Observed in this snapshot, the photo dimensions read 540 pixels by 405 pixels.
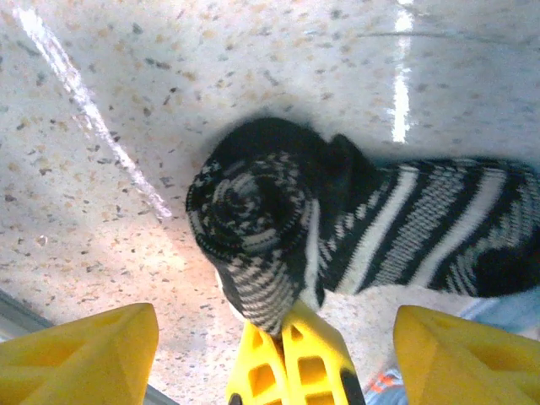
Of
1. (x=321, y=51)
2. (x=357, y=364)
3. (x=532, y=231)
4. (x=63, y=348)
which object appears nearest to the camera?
(x=63, y=348)

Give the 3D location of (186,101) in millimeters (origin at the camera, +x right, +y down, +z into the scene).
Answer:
(-27, -32, 105)

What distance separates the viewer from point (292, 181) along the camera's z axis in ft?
0.355

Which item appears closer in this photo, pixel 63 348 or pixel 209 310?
pixel 63 348

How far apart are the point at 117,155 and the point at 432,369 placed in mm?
110

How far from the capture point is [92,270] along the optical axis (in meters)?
0.144

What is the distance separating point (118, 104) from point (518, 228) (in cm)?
19.4

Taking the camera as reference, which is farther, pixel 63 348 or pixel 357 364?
pixel 357 364

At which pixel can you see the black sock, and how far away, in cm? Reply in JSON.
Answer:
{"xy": [254, 212], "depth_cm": 10.5}

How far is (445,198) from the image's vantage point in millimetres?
153

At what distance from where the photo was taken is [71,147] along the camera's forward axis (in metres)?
0.106

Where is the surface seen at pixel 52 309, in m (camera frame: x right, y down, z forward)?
(-0.104, 0.051, 0.155)

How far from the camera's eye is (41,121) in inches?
3.91

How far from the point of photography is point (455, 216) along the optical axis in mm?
159

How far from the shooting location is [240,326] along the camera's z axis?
0.662 feet

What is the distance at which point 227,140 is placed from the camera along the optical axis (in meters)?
0.116
